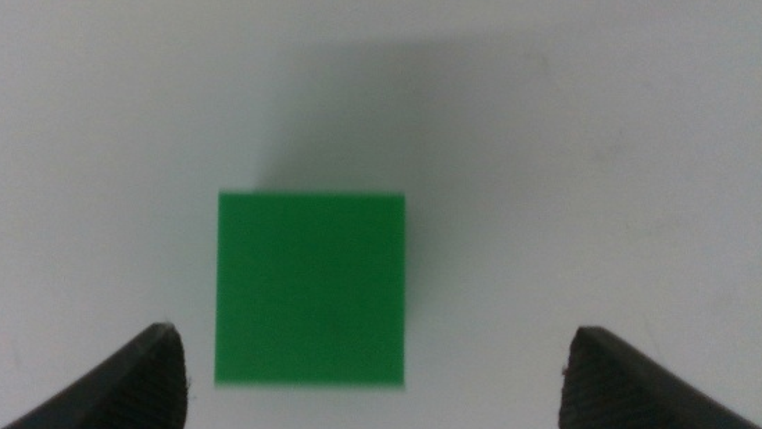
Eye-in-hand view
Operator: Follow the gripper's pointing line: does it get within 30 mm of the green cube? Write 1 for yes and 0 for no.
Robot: 1
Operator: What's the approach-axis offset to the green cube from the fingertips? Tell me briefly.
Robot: Approx. 47 mm.
